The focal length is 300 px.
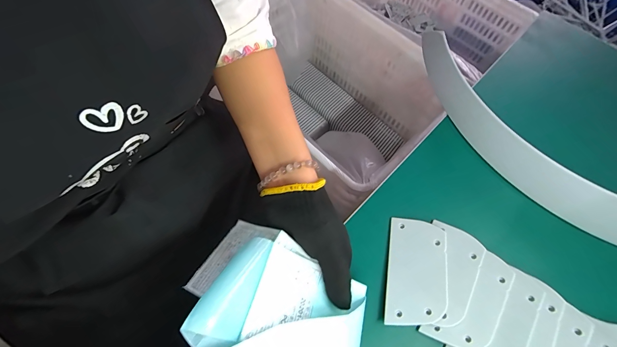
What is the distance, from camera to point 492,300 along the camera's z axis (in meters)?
0.325

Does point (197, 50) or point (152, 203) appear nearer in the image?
point (197, 50)

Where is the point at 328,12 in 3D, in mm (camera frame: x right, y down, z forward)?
(55, -440, 816)

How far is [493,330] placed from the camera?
12.18 inches

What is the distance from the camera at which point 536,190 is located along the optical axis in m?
0.390

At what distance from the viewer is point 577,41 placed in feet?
1.726

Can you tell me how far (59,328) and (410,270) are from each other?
0.386 m

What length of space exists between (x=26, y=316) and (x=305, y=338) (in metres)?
0.294

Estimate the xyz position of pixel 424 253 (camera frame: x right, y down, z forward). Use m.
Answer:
(0.136, 0.094, 0.349)

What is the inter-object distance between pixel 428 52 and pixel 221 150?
367 mm

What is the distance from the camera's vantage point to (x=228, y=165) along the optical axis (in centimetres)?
39.7

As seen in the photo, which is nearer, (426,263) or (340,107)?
(426,263)

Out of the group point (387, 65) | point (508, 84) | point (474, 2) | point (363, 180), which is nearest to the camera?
point (363, 180)

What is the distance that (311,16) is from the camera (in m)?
0.881

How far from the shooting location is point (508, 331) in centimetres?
30.9

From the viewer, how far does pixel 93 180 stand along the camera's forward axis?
0.256 metres

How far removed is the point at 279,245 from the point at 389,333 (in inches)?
6.49

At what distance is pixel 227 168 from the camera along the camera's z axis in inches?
15.55

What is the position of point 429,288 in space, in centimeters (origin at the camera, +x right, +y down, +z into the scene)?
(13.3, 12.7, 32.8)

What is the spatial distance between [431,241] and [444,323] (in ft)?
0.283

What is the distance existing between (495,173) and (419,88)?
0.391 meters

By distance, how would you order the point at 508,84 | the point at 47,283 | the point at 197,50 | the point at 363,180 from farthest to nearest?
1. the point at 508,84
2. the point at 363,180
3. the point at 47,283
4. the point at 197,50

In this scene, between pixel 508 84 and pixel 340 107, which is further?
pixel 340 107
